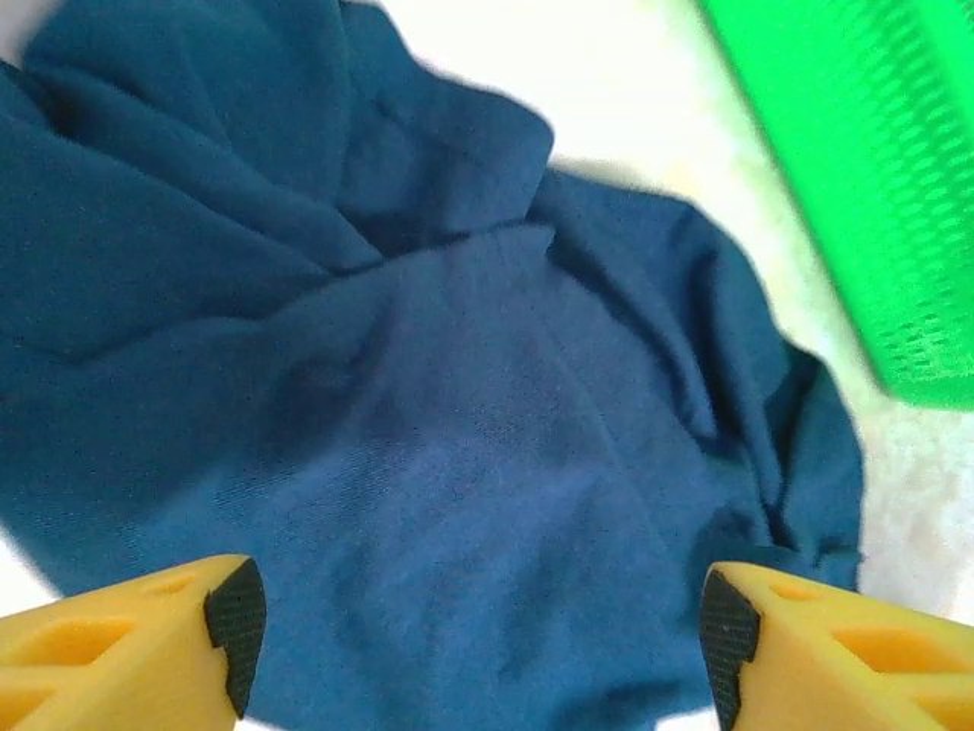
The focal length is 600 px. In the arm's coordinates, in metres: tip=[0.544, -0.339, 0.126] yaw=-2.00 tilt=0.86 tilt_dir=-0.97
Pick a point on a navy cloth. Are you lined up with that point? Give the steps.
Navy cloth: at (428, 413)
Going straight down, the gripper lands at: (340, 563)
Offset right in the image ≈ 0.020 m
Offset up in the image ≈ 0.039 m
Image right, in the arm's axes = (cos(yaw), sin(yaw)) = (cos(-2.00), sin(-2.00)) = (-0.416, -0.909)
Image up, in the arm's axes = (-sin(yaw), cos(yaw)) = (0.909, -0.416)
Move = offset right * image right + offset up * image up = 0.020 * (-0.416, -0.909) + 0.039 * (0.909, -0.416) = (0.027, -0.034) m
Target = tip + move = (0.544, -0.339) + (0.027, -0.034) = (0.571, -0.373) m
Length of the move = sqrt(0.027^2 + (-0.034)^2) = 0.043 m
Lined up (within 0.02 m)? 0.043 >= 0.02, so no
